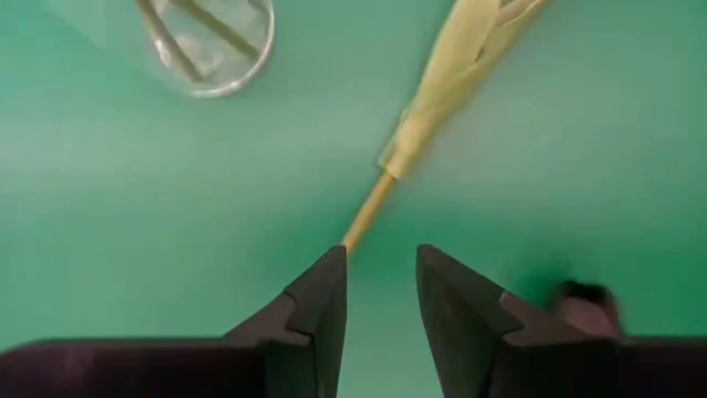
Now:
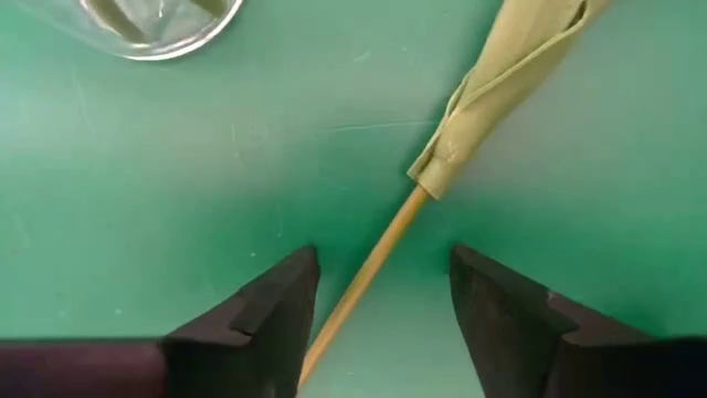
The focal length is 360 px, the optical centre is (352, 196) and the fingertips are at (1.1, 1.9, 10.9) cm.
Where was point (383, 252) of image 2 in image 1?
[359, 228]
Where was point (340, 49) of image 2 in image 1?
[334, 86]
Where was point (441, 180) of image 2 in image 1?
[401, 166]
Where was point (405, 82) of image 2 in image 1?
[375, 107]
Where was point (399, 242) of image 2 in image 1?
[372, 218]
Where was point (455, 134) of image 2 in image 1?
[409, 133]
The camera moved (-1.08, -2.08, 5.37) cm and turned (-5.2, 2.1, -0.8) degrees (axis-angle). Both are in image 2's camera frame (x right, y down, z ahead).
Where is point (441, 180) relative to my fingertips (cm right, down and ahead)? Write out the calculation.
Same point in image 1: (401, 166)
Lens distortion: small
Without the rotation = (401, 166) rotated by (5.2, -2.1, 0.8) degrees = (389, 134)
Shift in x = 389 − 441 = -52 px
Pixels from centre = 389 − 352 = 37 px
Depth = (focal length × move right − pixels from centre × move ahead) / shift = (360 × (-1.08) − 37 × 5.37) / (-52) = (-388.8 − 198.69) / (-52) = -587.49 / (-52) = 11.3 cm
Right of the camera = (x − centre x) × depth / focal length = (441 − 352) × 11.3 / 360 = 2.8 cm
Down from the camera = (y − centre y) × depth / focal length = (180 − 196) × 11.3 / 360 = -0.5 cm
Offset = (right, down, depth) − fingertips = (2.8, -0.5, 11.3) − (1.1, 1.9, 10.9) = (1.7, -2.4, 0.4) cm
Between the fingers? no
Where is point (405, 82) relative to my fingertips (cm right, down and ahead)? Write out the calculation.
Same point in image 1: (375, 107)
Lens distortion: small
Without the rotation = (375, 107) rotated by (5.2, -2.1, 0.8) degrees = (364, 72)
Shift in x = 364 − 405 = -41 px
Pixels from centre = 364 − 352 = 12 px
Depth = (focal length × move right − pixels from centre × move ahead) / shift = (360 × (-1.08) − 12 × 5.37) / (-41) = (-388.8 − 64.44) / (-41) = -453.24 / (-41) = 11.1 cm
Right of the camera = (x − centre x) × depth / focal length = (405 − 352) × 11.1 / 360 = 1.6 cm
Down from the camera = (y − centre y) × depth / focal length = (82 − 196) × 11.1 / 360 = -3.5 cm
Offset = (right, down, depth) − fingertips = (1.6, -3.5, 11.1) − (1.1, 1.9, 10.9) = (0.5, -5.4, 0.2) cm
Between the fingers? no
